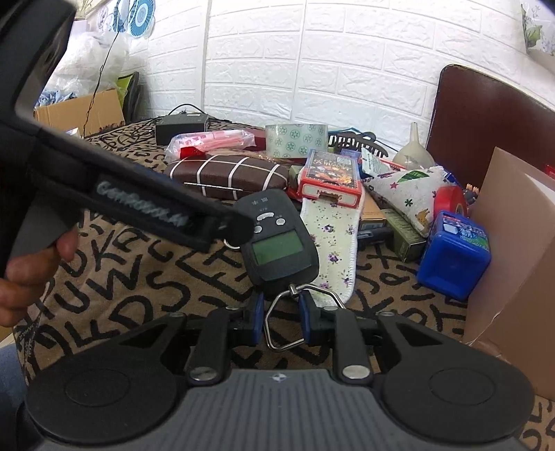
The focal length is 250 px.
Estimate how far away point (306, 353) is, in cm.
12.0
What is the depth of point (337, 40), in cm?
38.6
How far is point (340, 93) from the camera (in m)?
0.438
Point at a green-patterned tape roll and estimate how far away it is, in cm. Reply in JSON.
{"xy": [286, 139], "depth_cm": 28.5}
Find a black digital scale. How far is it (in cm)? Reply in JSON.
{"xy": [280, 256], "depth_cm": 12.3}
